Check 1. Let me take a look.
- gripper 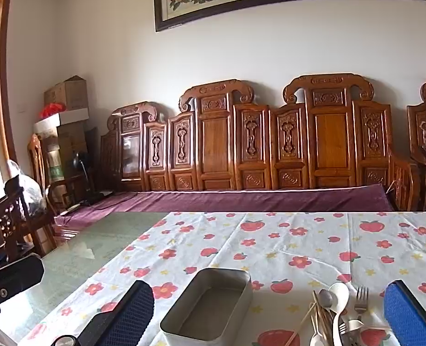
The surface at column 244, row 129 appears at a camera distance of 1.7 m.
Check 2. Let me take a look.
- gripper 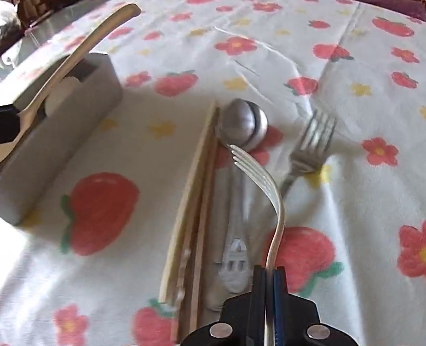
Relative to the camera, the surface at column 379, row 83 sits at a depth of 0.3 m.
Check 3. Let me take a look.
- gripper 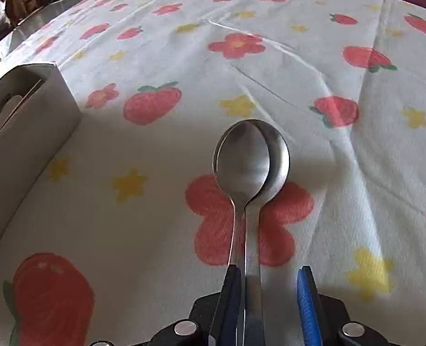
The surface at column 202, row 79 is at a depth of 0.2 m.
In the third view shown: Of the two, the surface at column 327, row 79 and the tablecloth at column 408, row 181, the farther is the surface at column 327, row 79.
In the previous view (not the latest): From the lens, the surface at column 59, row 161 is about 0.3 m away.
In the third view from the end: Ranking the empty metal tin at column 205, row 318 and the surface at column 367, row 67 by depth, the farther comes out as the surface at column 367, row 67.
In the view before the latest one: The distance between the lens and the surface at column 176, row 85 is 0.3 m.
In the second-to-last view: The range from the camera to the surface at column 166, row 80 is 0.3 m.
